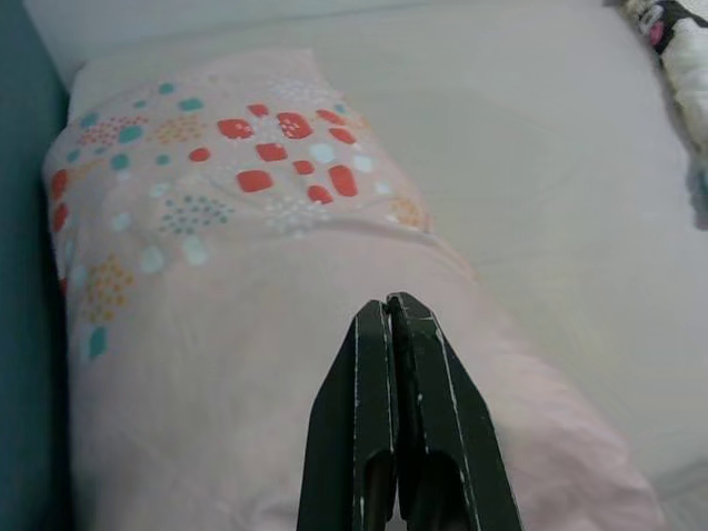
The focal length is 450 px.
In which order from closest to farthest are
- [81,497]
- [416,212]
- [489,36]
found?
[81,497]
[416,212]
[489,36]

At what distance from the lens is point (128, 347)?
32.6 centimetres

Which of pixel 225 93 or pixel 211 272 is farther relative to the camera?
pixel 225 93

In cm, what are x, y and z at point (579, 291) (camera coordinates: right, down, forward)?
(25.6, 3.0, 50.8)

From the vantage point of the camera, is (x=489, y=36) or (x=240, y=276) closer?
(x=240, y=276)

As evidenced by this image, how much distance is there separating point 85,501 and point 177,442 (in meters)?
0.07

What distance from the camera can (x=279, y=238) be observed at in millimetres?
370

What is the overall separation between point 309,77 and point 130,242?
308mm

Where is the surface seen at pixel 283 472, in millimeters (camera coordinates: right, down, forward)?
(-43, 127, 276)

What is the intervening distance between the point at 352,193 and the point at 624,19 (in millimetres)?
855

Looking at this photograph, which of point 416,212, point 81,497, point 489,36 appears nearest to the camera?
point 81,497

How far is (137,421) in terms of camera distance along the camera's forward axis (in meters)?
0.30

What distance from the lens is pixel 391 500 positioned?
0.07 meters

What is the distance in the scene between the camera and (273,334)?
0.32m

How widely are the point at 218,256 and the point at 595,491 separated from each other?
0.33m

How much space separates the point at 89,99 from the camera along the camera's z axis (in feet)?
2.18

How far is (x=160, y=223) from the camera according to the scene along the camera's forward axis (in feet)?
1.23

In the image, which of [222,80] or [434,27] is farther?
[434,27]

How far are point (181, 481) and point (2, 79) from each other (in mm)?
472

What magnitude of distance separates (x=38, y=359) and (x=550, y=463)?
0.44 metres

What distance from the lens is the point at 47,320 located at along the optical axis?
44.7cm

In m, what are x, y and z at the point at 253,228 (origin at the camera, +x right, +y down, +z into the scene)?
(-0.082, -0.031, 0.373)

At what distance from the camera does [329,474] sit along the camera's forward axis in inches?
2.51
